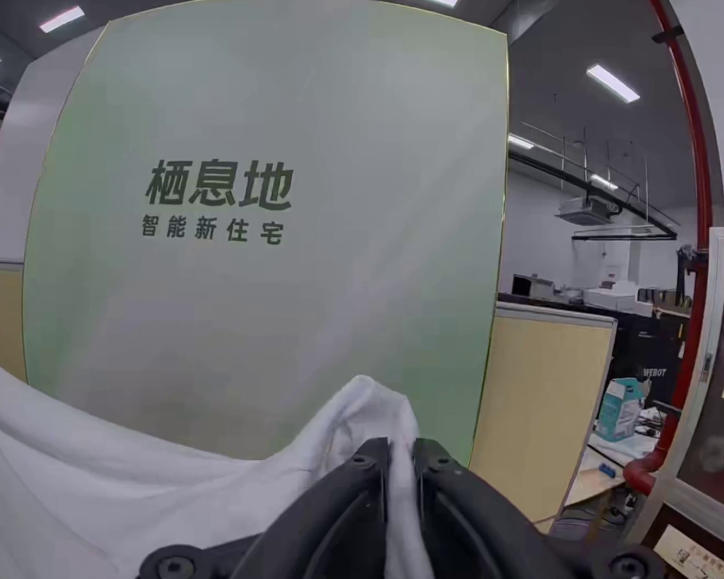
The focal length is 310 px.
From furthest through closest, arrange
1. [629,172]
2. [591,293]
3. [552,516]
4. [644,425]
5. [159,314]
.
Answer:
1. [629,172]
2. [591,293]
3. [644,425]
4. [552,516]
5. [159,314]

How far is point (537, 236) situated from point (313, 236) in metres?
6.709

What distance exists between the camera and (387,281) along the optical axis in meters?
0.562

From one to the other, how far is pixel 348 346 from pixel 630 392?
1.563 meters

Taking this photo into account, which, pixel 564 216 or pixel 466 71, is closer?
pixel 466 71

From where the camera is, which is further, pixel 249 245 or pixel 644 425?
pixel 644 425

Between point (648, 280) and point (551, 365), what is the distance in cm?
823.2

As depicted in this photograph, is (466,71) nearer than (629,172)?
Yes

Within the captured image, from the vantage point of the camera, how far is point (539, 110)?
13.811 feet

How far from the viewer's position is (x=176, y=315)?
0.528m

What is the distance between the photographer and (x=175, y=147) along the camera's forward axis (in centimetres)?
52.5

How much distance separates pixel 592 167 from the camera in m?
5.068

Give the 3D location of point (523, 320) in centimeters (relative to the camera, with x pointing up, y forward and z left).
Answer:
(-6.5, 61.9, -35.7)

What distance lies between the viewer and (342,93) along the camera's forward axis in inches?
21.78

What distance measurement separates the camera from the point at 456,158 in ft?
1.872

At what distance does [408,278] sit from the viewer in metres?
0.565

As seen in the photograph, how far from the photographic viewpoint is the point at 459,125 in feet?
1.872

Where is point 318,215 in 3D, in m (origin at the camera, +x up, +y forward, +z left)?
(0.135, 0.553, 0.081)

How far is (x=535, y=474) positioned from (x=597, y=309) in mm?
2241

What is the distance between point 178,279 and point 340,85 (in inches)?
19.40

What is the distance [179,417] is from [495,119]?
0.908 meters

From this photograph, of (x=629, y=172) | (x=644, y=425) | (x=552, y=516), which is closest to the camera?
(x=552, y=516)

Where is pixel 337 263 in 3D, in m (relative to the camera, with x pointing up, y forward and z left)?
(0.047, 0.556, 0.044)
